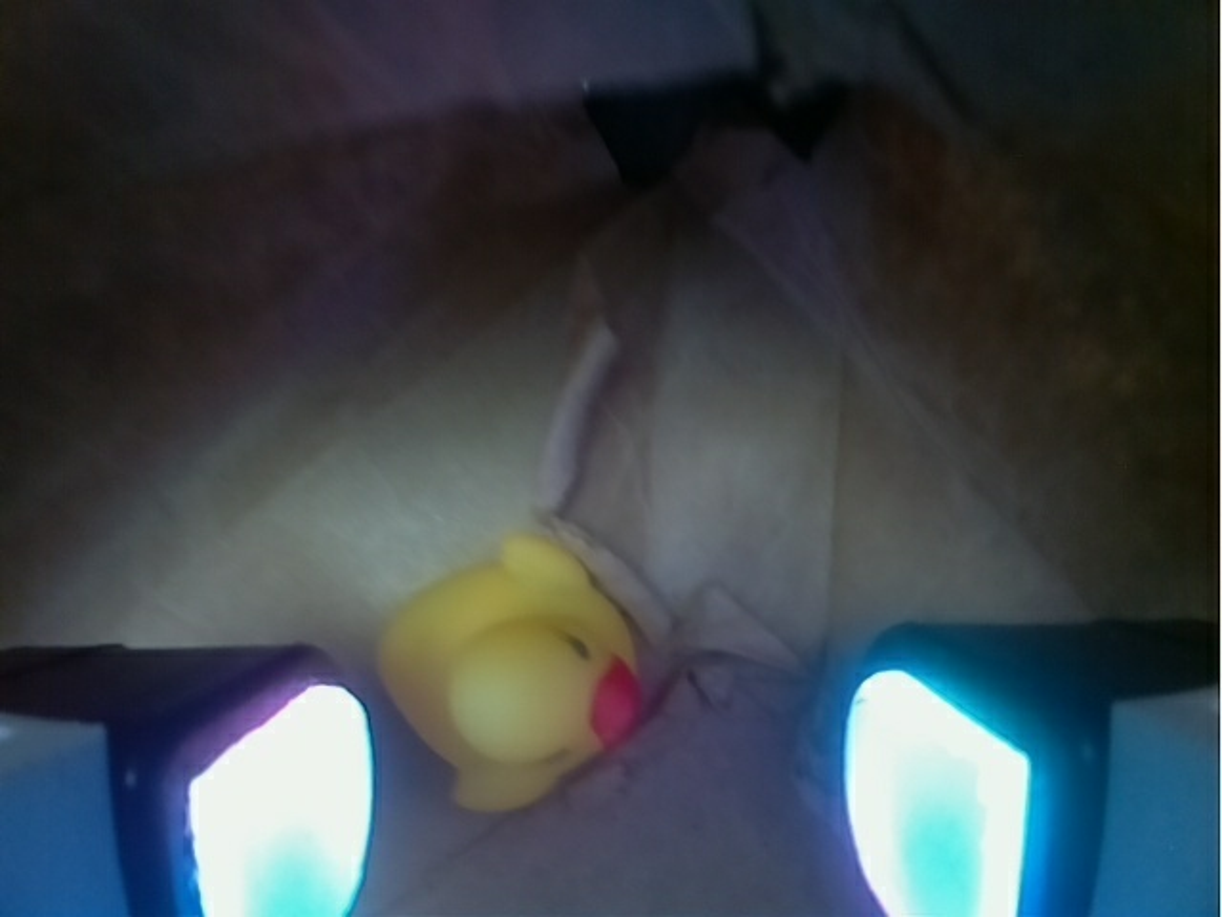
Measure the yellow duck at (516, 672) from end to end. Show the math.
Physical size ≈ 3.4 cm
Endpoints: (420, 733), (616, 610)
Size in the image = √((616 - 420)² + (733 - 610)²) = 231 px
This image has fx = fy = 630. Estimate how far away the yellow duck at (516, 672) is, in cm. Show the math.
Distance = focal length · physical size / size in the image = 630 · 3.4 / 231 = 9.3 cm
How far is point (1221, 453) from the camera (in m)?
0.078
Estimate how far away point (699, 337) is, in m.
0.099
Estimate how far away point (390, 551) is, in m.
0.098
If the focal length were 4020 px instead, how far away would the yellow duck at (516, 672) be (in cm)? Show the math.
Distance = focal length · physical size / size in the image = 4020 · 3.4 / 231 = 59.2 cm
